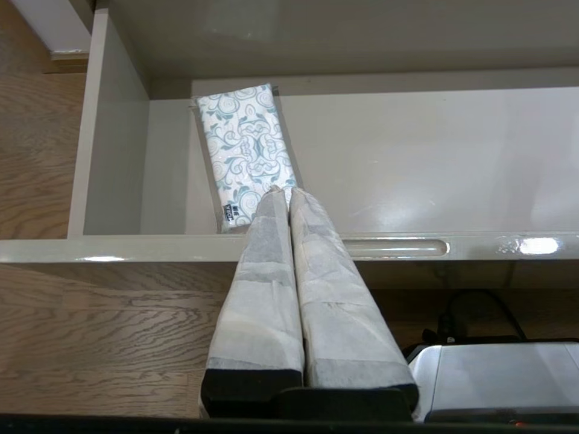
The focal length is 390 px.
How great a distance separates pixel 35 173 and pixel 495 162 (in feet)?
3.272

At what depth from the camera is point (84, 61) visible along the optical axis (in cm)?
100.8

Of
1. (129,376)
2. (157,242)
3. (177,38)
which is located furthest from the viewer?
(129,376)

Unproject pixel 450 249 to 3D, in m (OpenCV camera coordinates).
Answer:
(0.118, 0.024, 0.303)

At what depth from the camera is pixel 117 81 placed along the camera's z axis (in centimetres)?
43.7

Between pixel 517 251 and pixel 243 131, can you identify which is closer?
pixel 517 251

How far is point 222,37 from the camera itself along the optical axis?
48.5 centimetres

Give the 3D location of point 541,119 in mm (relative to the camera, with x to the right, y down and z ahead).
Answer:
(335, -130, 561)

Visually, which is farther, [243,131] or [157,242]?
[243,131]

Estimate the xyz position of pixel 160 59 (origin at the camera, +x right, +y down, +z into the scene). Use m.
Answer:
(-0.175, -0.213, 0.521)

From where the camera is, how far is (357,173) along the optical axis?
535mm

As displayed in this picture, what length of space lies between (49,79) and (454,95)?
3.338 feet

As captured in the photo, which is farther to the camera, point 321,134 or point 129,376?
point 129,376

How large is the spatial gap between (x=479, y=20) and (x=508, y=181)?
0.657 ft

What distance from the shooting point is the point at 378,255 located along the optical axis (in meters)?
0.303

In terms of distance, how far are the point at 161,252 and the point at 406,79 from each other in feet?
1.453

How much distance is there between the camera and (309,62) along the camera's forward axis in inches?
21.46

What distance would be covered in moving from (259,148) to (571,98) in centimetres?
42.9

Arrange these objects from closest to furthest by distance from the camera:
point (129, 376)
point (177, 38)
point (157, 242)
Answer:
1. point (157, 242)
2. point (177, 38)
3. point (129, 376)

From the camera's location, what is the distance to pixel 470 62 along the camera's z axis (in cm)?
55.9

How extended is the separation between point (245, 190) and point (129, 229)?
149mm

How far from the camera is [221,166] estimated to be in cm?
49.0

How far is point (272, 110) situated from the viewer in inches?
20.63
